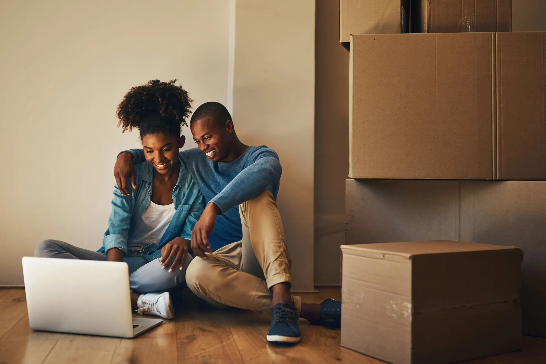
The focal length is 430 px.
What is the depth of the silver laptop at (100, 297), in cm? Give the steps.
Edges: (28, 313), (162, 320)
Real size ≈ 33.0 cm
Apparent size = √((162 - 28)² + (320 - 313)²) = 134 px
Distance from the camera = focal length · real size / apparent size = 430 · 33.0 / 134 = 105.9 cm
